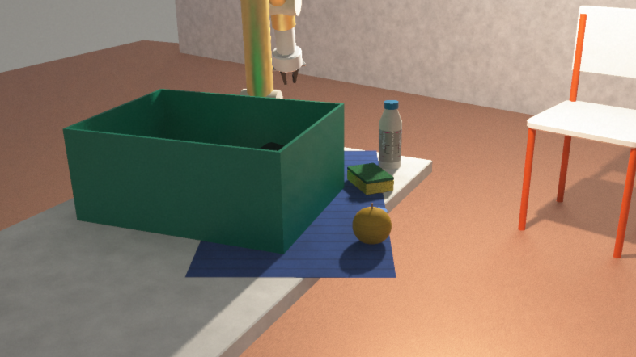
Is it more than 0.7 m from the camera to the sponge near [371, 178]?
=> Yes
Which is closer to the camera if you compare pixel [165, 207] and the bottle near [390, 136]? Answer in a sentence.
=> In the comparison between pixel [165, 207] and the bottle near [390, 136], the closer to the camera is pixel [165, 207].
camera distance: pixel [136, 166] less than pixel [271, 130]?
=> Yes
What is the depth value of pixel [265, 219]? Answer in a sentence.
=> Along the camera's viewing axis, pixel [265, 219] is 1.06 m out.
